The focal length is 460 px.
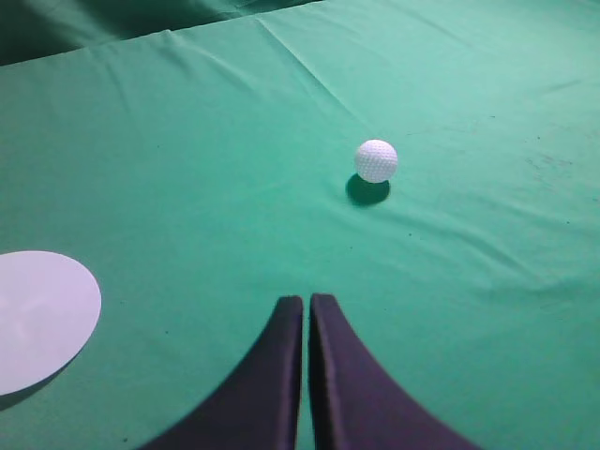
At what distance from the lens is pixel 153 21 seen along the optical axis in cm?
66.9

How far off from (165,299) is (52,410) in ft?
0.318

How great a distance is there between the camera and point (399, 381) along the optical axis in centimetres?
30.4

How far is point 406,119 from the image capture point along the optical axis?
1.675 feet

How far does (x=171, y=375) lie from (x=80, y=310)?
8.8cm

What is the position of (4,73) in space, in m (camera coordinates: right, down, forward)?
(-0.364, -0.167, 0.573)

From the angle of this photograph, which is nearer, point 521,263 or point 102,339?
point 102,339

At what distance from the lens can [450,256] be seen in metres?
0.376

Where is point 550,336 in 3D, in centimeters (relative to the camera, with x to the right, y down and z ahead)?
(17.6, 8.9, 32.7)

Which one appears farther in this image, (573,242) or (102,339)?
(573,242)

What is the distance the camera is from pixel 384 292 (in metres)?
0.352

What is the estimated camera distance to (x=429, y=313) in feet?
1.113

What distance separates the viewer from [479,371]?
0.309m

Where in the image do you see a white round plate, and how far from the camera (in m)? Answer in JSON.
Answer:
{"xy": [37, 320], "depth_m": 0.328}

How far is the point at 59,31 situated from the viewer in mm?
615

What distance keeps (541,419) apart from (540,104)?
0.371 meters

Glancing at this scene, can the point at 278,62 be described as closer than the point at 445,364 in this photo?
No

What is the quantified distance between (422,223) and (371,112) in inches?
6.72
